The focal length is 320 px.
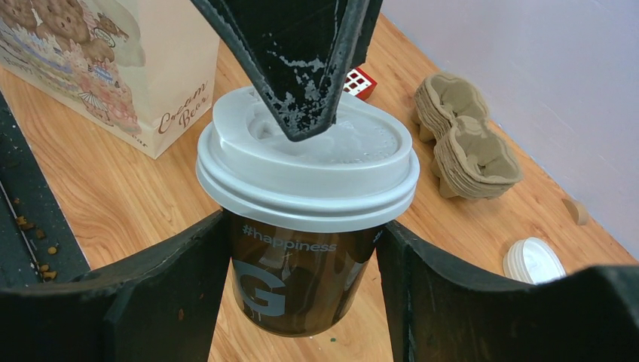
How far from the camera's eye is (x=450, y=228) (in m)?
0.47

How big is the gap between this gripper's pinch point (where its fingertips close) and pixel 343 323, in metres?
0.24

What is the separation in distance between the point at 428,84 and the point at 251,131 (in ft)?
1.51

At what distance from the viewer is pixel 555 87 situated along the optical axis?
565 millimetres

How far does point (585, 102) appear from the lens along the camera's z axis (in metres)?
0.54

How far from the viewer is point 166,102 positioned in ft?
1.08

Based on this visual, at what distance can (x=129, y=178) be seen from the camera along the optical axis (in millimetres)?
354

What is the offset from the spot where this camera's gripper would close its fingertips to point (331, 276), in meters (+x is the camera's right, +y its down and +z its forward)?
(0.011, 0.017, -0.031)

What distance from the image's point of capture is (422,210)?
1.538ft

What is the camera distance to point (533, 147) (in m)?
0.63

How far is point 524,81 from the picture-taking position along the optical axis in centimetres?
59.6

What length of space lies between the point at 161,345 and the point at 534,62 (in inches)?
27.62

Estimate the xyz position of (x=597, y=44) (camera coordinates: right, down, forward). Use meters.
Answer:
(0.444, -0.212, 0.506)

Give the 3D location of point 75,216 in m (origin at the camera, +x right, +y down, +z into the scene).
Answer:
(-0.238, 0.037, 0.316)

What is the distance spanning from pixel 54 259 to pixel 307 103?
1.117 ft

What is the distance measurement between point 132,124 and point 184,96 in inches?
2.43

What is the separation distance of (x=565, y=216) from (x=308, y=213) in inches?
25.88

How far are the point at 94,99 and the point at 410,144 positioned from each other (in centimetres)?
35.1

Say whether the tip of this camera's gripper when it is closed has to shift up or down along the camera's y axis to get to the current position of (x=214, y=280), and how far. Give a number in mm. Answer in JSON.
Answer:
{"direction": "down", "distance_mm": 20}

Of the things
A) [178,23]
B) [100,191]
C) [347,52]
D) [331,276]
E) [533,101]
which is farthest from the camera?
[533,101]

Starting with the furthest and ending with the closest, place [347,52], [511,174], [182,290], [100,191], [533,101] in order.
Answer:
[533,101]
[511,174]
[100,191]
[182,290]
[347,52]

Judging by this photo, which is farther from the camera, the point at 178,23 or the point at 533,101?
the point at 533,101

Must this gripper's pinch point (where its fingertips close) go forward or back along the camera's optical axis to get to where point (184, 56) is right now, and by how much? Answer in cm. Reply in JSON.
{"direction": "forward", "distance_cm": 16.4}

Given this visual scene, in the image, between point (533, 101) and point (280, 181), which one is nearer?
point (280, 181)

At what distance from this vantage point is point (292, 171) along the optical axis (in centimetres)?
9.5

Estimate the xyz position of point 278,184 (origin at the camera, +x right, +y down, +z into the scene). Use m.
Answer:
(-0.011, 0.002, 0.096)

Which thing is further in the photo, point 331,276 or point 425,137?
point 425,137
